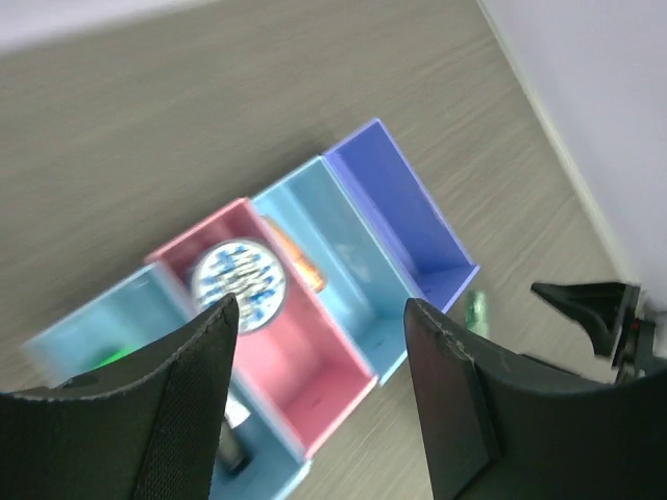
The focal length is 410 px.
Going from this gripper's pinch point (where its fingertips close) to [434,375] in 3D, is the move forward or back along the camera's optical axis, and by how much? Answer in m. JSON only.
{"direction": "back", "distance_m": 0.038}

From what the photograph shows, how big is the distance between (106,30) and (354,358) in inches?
12.83

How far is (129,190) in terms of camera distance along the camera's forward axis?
1.031 feet

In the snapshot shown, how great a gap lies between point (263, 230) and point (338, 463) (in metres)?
0.22

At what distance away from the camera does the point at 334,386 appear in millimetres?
325

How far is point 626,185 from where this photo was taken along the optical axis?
657 mm

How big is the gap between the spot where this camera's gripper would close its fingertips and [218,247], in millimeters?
139

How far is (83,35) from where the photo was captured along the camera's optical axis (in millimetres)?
316

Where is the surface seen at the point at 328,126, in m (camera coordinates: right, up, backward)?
(-0.006, 0.128, -0.416)

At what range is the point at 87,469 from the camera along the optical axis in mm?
58

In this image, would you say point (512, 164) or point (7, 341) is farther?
point (512, 164)

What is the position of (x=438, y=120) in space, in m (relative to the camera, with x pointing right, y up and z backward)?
(0.126, 0.160, -0.496)

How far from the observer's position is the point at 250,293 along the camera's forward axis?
0.27 metres

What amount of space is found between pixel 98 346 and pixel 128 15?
0.879 ft

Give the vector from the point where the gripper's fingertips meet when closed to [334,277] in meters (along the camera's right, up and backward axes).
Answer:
(0.003, -0.005, -0.234)

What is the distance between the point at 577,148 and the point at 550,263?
0.816ft

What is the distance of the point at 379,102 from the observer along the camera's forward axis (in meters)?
0.45

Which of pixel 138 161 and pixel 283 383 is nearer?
pixel 138 161

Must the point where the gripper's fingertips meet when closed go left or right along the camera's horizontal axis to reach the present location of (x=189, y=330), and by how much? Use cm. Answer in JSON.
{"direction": "left", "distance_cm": 3.5}

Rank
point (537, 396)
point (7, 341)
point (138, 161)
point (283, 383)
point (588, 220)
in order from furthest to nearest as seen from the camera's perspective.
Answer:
point (588, 220), point (283, 383), point (138, 161), point (7, 341), point (537, 396)

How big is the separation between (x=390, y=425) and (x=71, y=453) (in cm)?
37.7

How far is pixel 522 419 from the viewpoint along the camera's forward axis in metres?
0.06

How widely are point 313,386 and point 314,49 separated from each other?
1.095 feet

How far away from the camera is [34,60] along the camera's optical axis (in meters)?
0.30

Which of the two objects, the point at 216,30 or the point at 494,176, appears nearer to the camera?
the point at 216,30

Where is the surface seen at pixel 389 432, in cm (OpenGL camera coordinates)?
(5.3, -17.3, -39.1)

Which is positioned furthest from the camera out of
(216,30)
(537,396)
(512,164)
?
(512,164)
